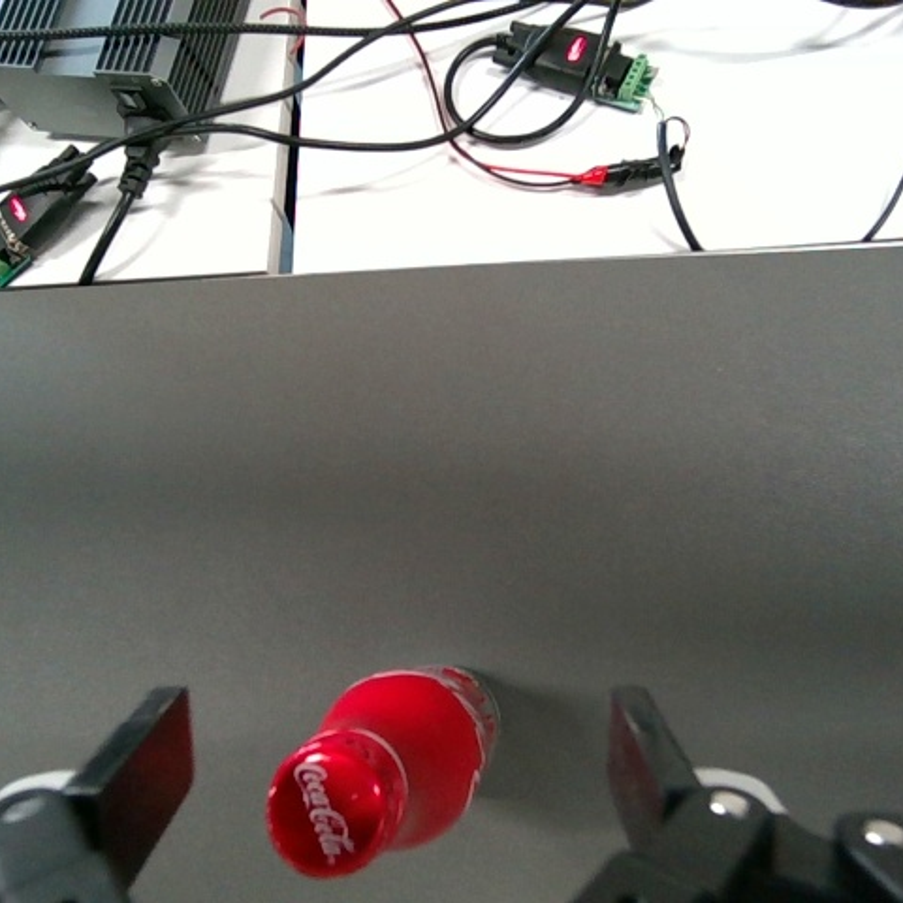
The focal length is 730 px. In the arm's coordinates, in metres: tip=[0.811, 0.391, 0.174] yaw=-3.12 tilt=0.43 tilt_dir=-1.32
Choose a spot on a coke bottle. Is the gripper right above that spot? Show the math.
Coke bottle: at (388, 768)
Going straight down, the gripper lands at: (432, 690)
Gap right in the picture ≈ -0.004 m
Gap up in the picture ≈ -0.017 m
Picture right, in the arm's axes = (cos(yaw), sin(yaw)) = (cos(-3.12), sin(-3.12)) = (-1.000, -0.022)
Picture up, in the arm's axes = (-sin(yaw), cos(yaw)) = (0.022, -1.000)
Move = gap right × picture right + gap up × picture up = -0.004 × (-1.000, -0.022) + (-0.017) × (0.022, -1.000) = (0.004, 0.017) m
Target = tip + move = (0.811, 0.391) + (0.004, 0.017) = (0.815, 0.408) m
Distance to move = √(0.004² + 0.017²) = 0.017 m
Lined up (within 0.02 m)? 0.017 < 0.02, so yes
